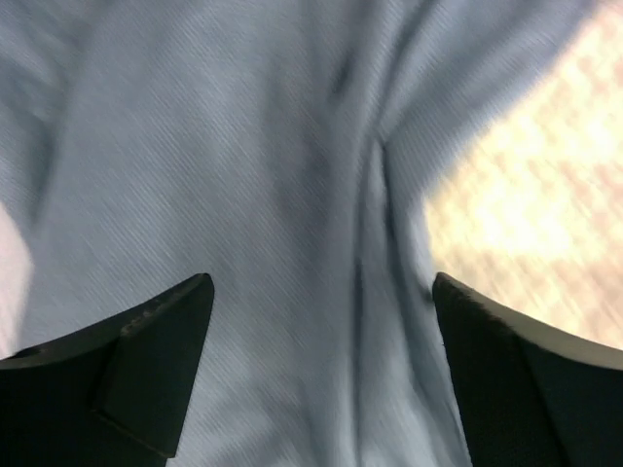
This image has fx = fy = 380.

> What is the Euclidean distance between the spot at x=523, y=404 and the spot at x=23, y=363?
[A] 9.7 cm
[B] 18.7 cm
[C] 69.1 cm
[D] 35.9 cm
[A] 9.7 cm
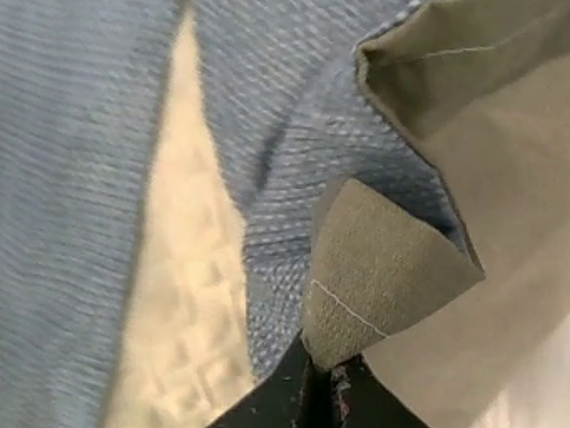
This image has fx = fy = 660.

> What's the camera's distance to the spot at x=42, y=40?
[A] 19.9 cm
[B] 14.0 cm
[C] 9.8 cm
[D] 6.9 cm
[A] 19.9 cm
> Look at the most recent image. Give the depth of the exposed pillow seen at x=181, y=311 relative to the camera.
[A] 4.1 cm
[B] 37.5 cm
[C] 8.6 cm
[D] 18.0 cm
[D] 18.0 cm
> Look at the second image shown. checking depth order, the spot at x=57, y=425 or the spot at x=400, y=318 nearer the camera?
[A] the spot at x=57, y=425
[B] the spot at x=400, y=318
[B] the spot at x=400, y=318
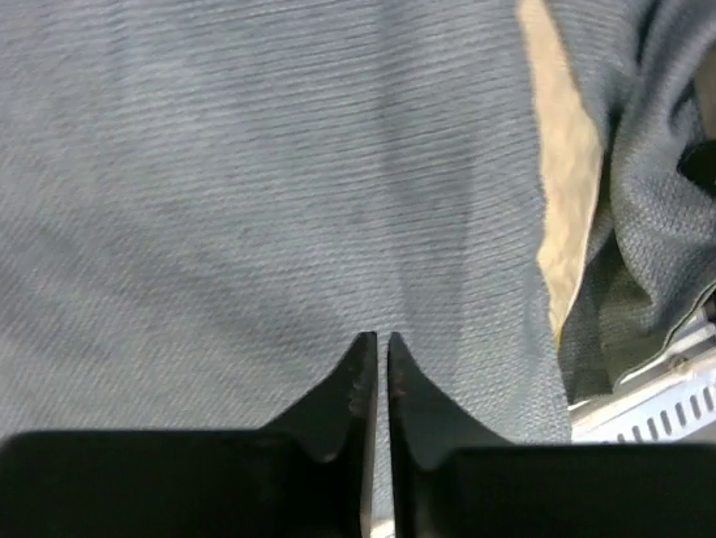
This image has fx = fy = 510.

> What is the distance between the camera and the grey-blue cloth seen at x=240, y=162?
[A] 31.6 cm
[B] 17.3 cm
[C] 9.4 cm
[B] 17.3 cm
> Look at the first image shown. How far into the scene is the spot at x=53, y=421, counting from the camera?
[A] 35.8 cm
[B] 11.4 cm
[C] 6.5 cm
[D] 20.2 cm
[C] 6.5 cm
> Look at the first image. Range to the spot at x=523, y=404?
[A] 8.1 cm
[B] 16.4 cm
[A] 8.1 cm
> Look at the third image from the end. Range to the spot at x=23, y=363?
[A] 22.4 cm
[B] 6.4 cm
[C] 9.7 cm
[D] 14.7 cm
[B] 6.4 cm
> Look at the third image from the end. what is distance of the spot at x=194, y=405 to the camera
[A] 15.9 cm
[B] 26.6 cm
[A] 15.9 cm
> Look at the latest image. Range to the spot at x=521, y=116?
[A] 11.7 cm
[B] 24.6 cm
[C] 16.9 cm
[C] 16.9 cm
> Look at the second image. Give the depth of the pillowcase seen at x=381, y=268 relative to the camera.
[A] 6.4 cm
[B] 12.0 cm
[B] 12.0 cm
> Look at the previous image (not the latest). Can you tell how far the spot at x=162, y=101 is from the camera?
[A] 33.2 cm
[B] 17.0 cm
[B] 17.0 cm
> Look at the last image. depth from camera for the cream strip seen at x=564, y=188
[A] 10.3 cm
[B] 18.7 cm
[B] 18.7 cm
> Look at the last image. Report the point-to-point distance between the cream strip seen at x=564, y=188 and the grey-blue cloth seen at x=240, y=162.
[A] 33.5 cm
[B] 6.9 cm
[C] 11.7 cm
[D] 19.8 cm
[C] 11.7 cm
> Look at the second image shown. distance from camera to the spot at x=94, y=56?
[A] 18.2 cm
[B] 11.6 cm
[A] 18.2 cm
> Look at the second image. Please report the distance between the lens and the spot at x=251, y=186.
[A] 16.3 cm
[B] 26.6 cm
[A] 16.3 cm
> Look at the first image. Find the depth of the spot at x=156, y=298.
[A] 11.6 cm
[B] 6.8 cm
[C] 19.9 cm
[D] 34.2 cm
[A] 11.6 cm
